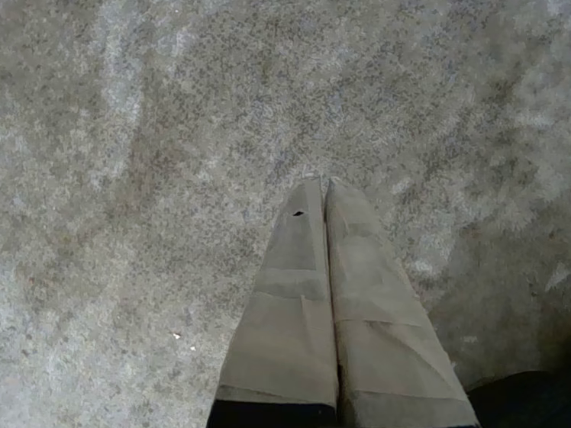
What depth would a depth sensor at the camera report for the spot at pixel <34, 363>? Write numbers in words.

Fifty-five centimetres.

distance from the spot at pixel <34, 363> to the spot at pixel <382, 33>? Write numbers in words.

Fifty-two centimetres.

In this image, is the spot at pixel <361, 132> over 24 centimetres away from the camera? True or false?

True.

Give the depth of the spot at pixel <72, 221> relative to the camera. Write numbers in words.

Fifty-two centimetres.

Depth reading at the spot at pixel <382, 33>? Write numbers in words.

Forty-nine centimetres.

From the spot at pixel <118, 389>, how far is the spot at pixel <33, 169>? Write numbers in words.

Twenty-six centimetres.

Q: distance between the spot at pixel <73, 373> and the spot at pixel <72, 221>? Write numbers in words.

Eighteen centimetres.

